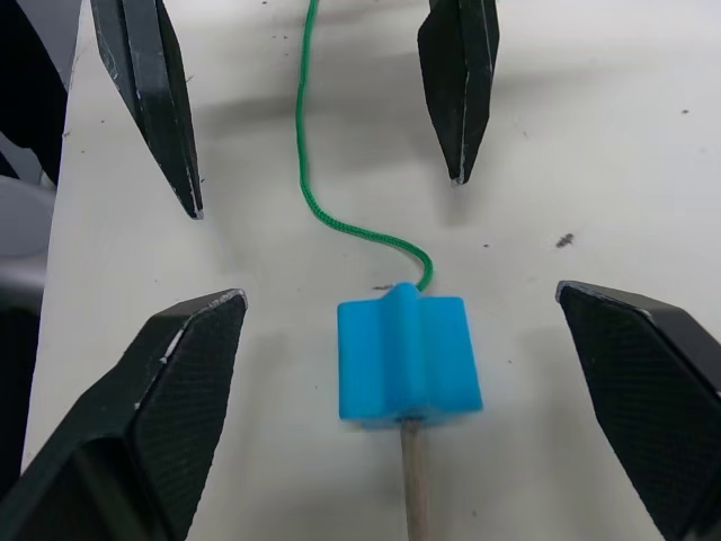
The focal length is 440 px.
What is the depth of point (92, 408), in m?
0.06
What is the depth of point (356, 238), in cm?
14.1
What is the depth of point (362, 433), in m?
0.11
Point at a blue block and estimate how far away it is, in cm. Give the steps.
Pixel: (407, 365)
Opposite edges: (402, 283), (411, 416)
Apparent size = √((411 - 402)² + (416 - 283)²) = 133 px
Actual size ≈ 3.1 cm
Distance = focal length × actual size / apparent size = 440 × 3.1 / 133 = 10.3 cm
